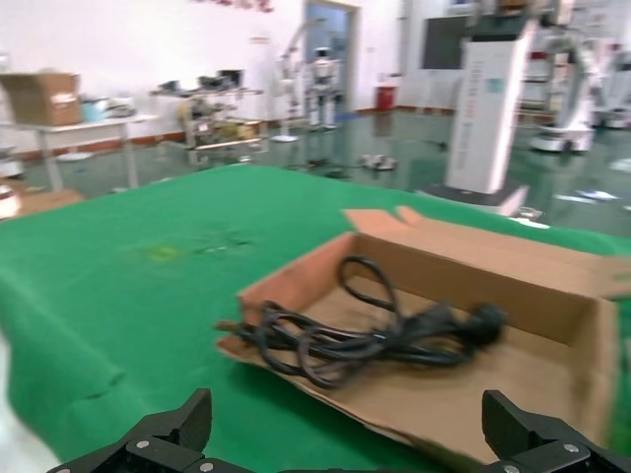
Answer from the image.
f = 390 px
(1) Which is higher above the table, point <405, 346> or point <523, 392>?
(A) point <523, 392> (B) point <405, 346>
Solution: B
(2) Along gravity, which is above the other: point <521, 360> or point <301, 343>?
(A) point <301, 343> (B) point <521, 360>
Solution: A
